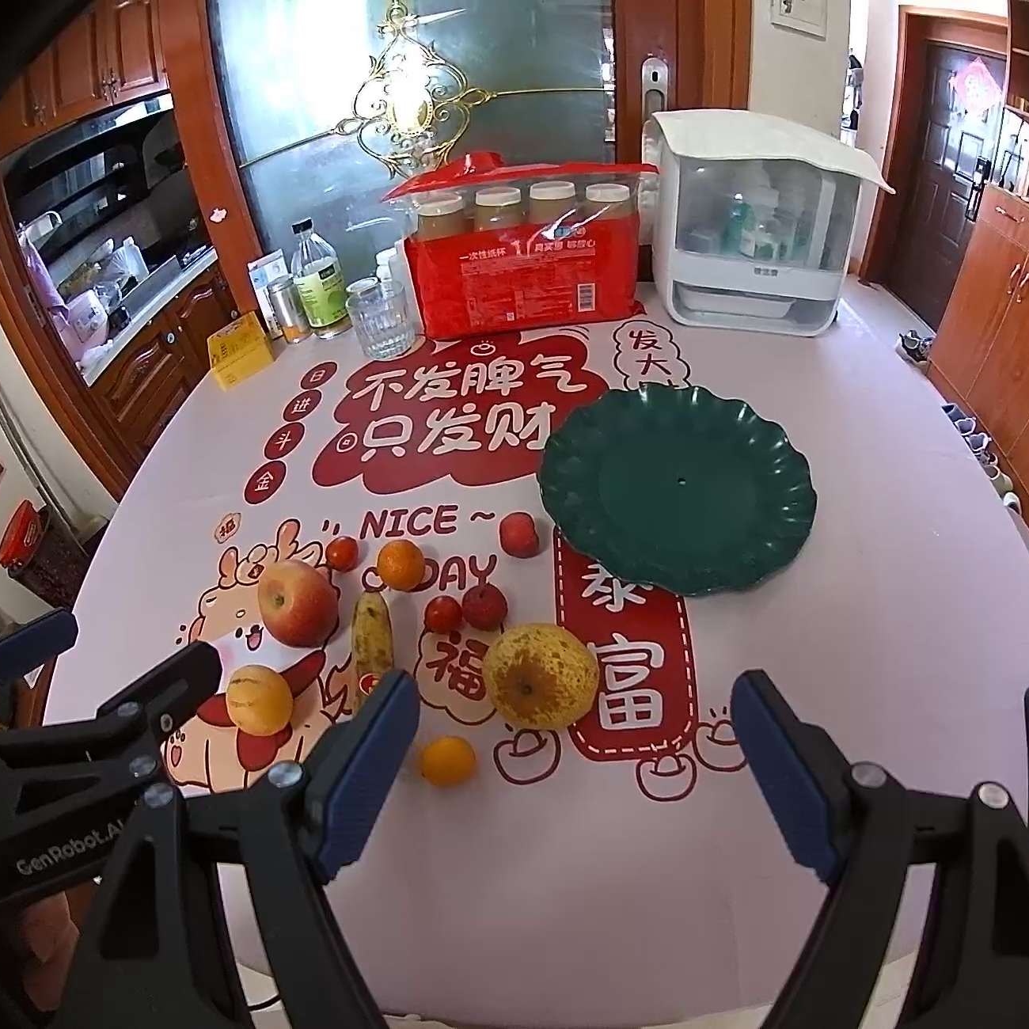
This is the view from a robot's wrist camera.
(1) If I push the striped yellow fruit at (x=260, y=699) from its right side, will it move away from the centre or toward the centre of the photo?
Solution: Away from the centre.
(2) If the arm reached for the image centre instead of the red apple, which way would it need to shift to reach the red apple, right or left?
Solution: Left.
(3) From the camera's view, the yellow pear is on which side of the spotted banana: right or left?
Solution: Right.
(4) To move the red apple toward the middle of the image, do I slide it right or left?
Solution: Right.
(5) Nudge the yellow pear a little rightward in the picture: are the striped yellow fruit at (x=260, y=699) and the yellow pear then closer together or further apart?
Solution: Further apart.
